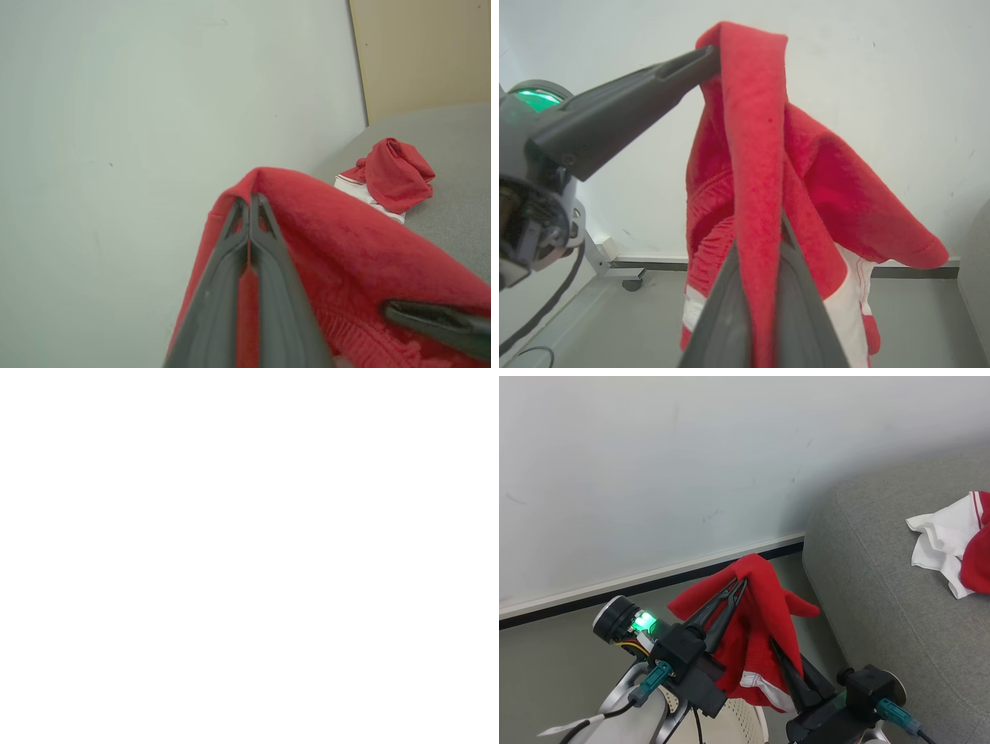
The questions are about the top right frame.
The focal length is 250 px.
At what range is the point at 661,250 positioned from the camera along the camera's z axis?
911 millimetres

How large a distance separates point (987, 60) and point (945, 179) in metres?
0.229

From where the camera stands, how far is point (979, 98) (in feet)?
1.348

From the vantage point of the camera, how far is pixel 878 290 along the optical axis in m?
0.595

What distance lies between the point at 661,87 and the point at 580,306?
3.325 ft

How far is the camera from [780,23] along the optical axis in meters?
0.499

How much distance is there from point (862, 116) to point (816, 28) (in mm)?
191

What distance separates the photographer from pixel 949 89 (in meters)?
0.426

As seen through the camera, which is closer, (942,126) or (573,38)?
(942,126)

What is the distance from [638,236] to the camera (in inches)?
36.18

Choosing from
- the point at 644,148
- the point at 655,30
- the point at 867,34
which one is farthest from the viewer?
the point at 644,148

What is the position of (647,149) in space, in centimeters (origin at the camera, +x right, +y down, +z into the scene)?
(-26.9, -9.6, 74.9)

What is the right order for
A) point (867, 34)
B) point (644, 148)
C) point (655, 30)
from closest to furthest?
point (867, 34) < point (655, 30) < point (644, 148)

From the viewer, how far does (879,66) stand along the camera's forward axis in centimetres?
45.9

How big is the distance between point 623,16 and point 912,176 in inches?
29.30

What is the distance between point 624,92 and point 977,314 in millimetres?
564

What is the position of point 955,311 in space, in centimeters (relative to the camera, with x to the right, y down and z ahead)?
(47.4, 28.6, 47.6)

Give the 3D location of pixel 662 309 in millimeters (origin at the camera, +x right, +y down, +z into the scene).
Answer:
(-256, 391, 779)

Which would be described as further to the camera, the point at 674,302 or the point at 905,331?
the point at 674,302

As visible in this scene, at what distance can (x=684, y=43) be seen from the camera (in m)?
0.589

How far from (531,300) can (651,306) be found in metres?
0.329

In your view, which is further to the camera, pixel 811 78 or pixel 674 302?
pixel 674 302

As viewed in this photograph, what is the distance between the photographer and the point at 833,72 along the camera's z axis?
495 mm
